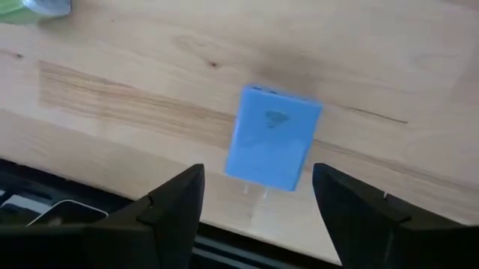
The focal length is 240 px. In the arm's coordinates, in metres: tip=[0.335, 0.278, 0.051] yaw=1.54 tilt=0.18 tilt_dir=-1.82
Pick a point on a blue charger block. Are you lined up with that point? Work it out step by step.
Blue charger block: at (277, 118)
Spot straight below the gripper: (266, 149)
Offset right in the picture: about 0.005 m
Offset up in the picture: about 0.019 m
Picture right, in the arm's axes = (cos(yaw), sin(yaw)) = (cos(1.54), sin(1.54)) = (0.031, 1.000)
Picture up, in the arm's axes = (-sin(yaw), cos(yaw)) = (-1.000, 0.031)
Move = offset right * picture right + offset up * picture up = 0.005 * (0.031, 1.000) + 0.019 * (-1.000, 0.031) = (-0.019, 0.006) m
Goal = tip + move = (0.335, 0.278) + (-0.019, 0.006) = (0.316, 0.284) m
Length of the move = sqrt((-0.019)^2 + 0.006^2) = 0.01992 m
Lined up (within 0.02 m)? 0.01992 < 0.02, so yes
